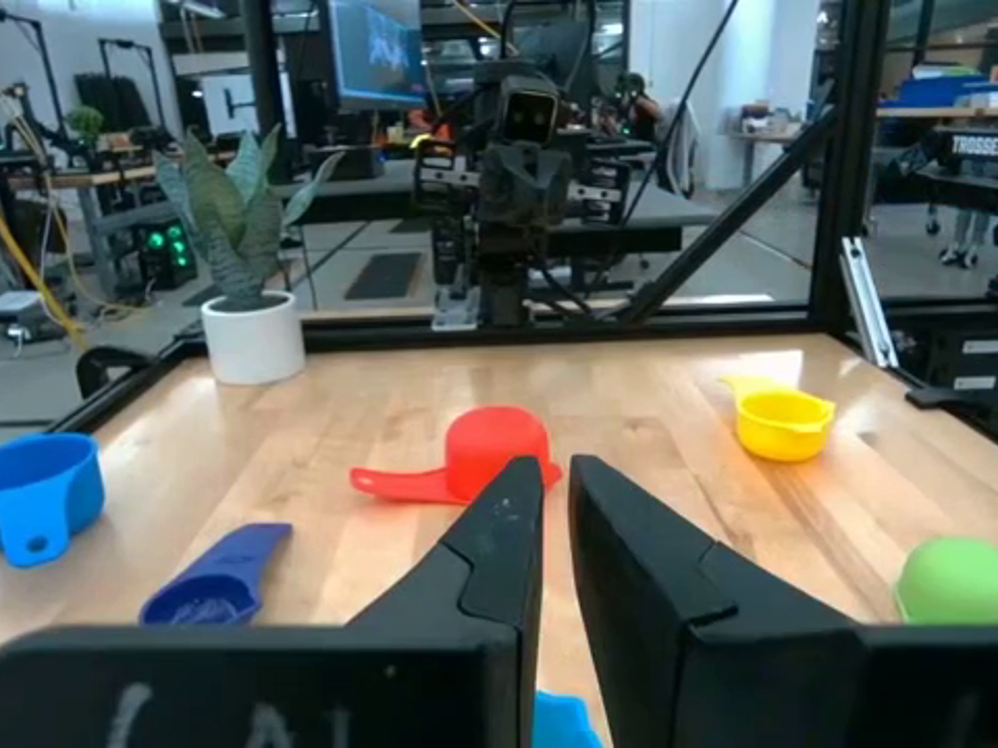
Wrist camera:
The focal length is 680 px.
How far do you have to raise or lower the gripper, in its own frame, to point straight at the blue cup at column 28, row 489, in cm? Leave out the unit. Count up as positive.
-13.7
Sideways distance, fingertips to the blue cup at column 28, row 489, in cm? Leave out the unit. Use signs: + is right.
-28.3
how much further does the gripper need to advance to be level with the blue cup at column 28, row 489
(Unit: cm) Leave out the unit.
24.8
